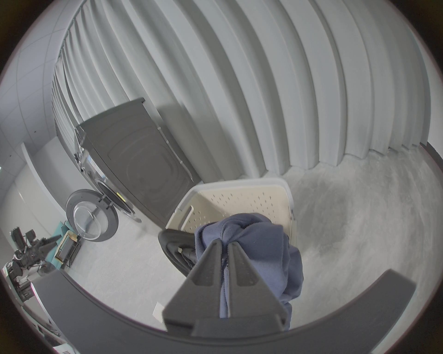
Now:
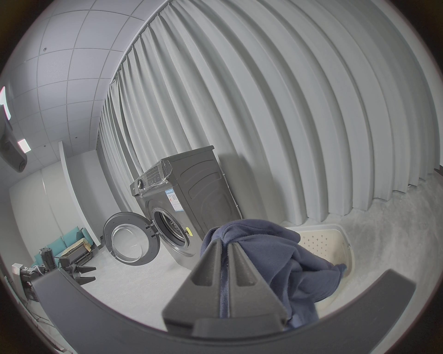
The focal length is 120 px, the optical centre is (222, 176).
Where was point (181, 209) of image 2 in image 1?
[103, 174]
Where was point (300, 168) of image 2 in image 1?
[252, 113]
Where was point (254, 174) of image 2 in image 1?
[196, 124]
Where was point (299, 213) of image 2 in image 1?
[255, 166]
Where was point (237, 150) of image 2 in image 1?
[177, 99]
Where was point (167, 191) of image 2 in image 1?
[88, 159]
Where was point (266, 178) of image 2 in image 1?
[213, 128]
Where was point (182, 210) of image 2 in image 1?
[104, 175]
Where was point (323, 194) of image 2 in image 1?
[281, 144]
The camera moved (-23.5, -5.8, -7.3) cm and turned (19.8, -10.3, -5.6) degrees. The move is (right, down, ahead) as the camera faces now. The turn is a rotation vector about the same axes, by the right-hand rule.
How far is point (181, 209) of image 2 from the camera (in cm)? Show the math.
In image 1: (103, 174)
Lens distortion: too large to triangulate
Depth by eye ≈ 50.8 cm
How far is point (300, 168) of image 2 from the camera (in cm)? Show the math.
In image 1: (252, 113)
Lens distortion: too large to triangulate
Depth by eye ≈ 75.9 cm
